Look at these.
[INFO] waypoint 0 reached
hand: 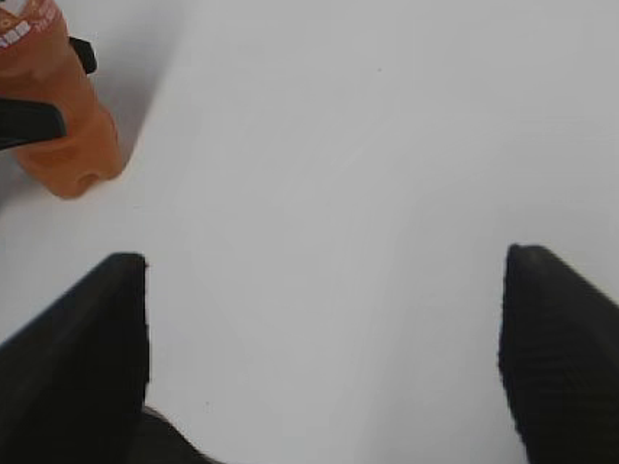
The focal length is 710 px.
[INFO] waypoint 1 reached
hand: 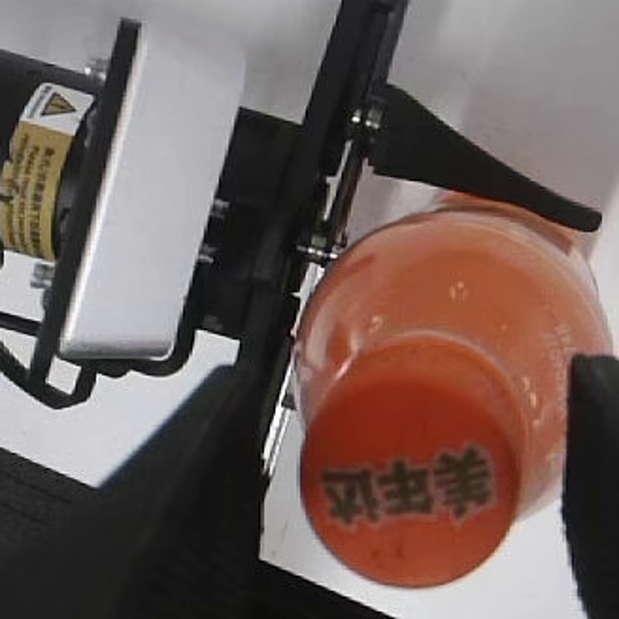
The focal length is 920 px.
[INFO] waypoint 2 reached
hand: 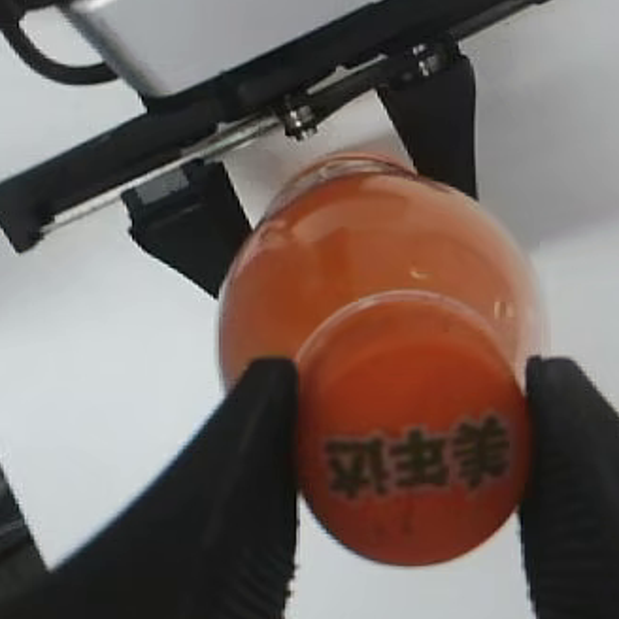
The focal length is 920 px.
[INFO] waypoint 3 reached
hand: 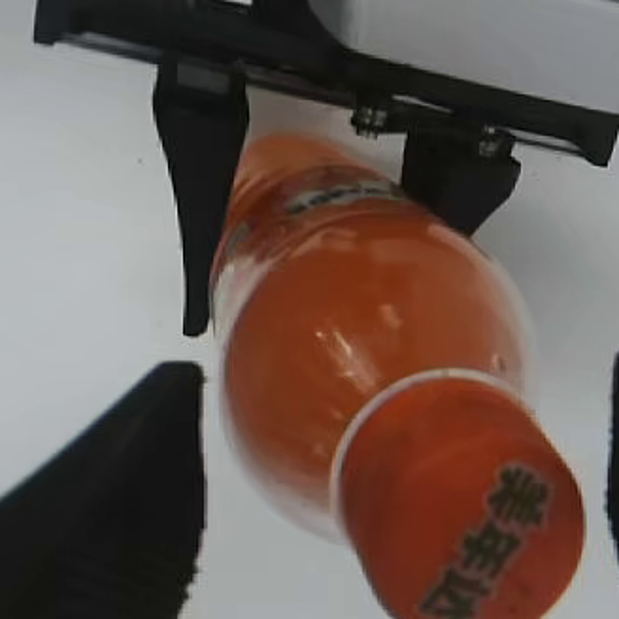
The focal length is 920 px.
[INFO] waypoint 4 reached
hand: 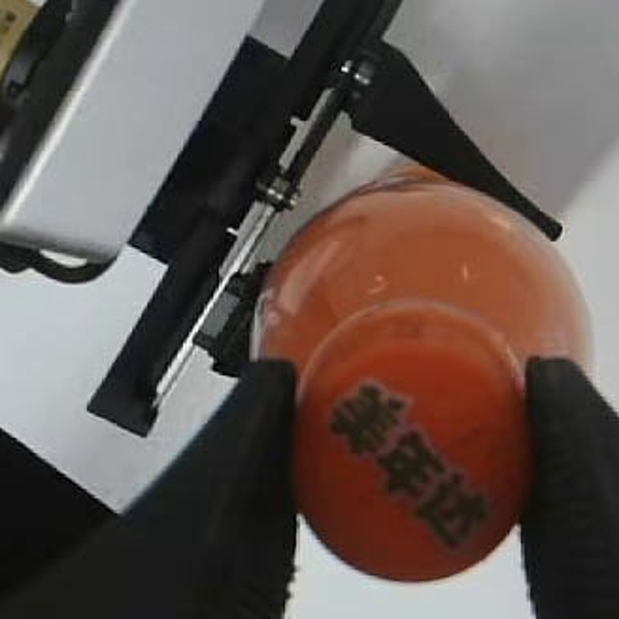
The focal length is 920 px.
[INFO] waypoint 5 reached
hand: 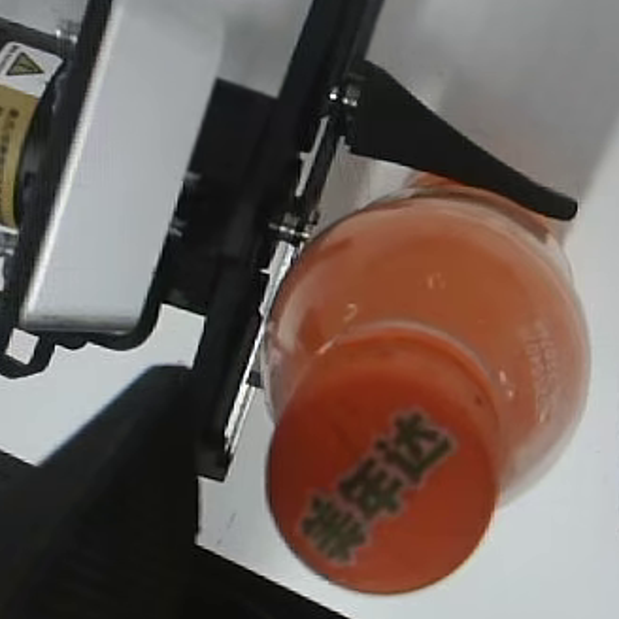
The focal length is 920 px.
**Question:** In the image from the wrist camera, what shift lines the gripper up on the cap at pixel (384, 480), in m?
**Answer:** 0.004 m left / 0.000 m down.

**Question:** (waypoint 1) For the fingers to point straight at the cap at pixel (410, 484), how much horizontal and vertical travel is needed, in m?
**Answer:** 0.001 m left / 0.004 m down.

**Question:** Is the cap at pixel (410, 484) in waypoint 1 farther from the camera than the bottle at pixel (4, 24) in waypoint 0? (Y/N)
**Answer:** N.

